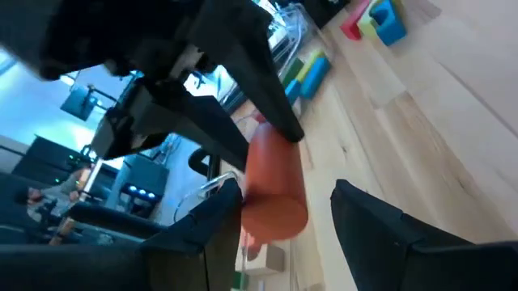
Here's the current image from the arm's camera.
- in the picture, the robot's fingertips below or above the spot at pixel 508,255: Above.
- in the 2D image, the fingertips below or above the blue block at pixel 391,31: Below.
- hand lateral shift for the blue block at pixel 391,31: Right by 0.170 m.
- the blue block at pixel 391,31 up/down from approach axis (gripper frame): Up by 0.085 m.
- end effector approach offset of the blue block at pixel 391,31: 0.300 m.
